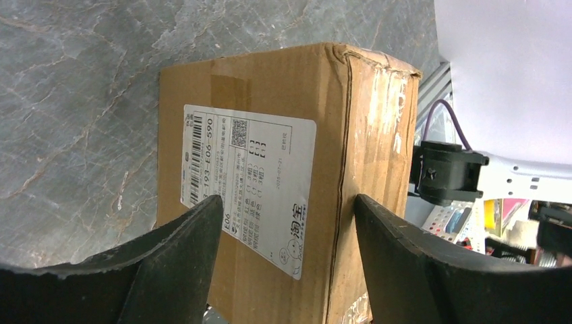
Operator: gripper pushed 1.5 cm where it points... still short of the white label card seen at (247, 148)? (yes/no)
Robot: Yes.
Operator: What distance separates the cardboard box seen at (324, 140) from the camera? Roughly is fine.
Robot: 13 cm.
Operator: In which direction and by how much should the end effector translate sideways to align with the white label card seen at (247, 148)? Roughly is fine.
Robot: Left: 2 cm.
